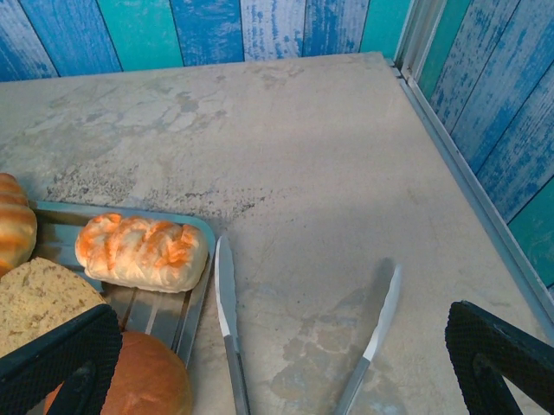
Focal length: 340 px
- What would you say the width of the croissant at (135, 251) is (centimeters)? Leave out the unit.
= 6
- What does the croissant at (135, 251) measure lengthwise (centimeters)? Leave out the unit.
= 11
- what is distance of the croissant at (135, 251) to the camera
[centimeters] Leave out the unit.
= 28
